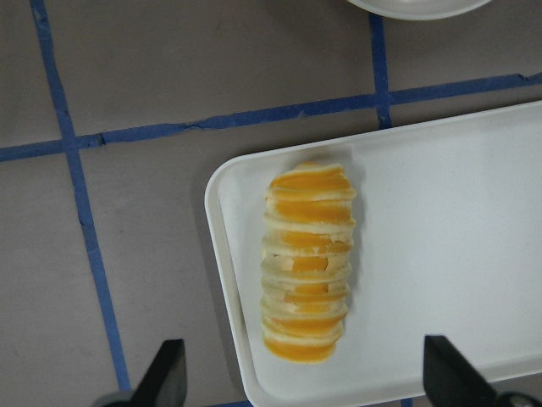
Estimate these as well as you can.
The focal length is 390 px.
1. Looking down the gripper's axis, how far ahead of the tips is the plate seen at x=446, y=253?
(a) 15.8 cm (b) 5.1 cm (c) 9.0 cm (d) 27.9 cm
a
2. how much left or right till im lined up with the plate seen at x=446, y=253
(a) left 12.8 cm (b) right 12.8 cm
b
